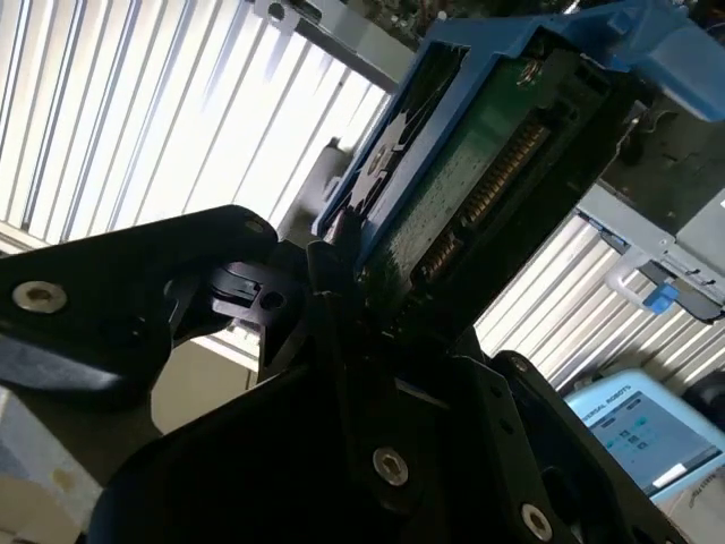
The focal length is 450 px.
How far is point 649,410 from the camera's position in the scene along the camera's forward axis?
19.92 inches

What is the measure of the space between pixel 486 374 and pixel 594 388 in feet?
1.566

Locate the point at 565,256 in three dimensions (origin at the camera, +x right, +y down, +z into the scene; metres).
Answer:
(0.214, -0.014, 0.466)

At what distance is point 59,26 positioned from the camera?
39.3cm

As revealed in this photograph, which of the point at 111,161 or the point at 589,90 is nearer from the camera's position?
the point at 589,90

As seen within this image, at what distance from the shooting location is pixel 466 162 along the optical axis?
105mm

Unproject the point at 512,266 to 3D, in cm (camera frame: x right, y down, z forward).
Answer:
(3.3, -0.1, 9.9)

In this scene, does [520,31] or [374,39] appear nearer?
[520,31]

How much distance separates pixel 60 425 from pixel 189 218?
52 mm

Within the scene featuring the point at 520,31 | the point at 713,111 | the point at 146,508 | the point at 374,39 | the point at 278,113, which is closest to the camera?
the point at 146,508

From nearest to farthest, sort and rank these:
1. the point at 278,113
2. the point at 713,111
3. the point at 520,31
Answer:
1. the point at 713,111
2. the point at 520,31
3. the point at 278,113

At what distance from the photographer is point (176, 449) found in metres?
0.062

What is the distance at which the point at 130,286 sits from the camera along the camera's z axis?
0.255 ft

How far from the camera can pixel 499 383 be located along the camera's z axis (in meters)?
0.101

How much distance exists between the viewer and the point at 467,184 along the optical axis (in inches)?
3.97

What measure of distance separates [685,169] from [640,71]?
27.2 cm

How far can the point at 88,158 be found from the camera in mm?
450

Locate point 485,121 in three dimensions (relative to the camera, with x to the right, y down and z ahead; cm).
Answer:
(2.9, -3.5, 10.4)

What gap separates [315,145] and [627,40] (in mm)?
373

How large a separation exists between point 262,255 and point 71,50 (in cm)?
42.4

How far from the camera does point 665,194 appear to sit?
29.9cm

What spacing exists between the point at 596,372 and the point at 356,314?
52.8cm
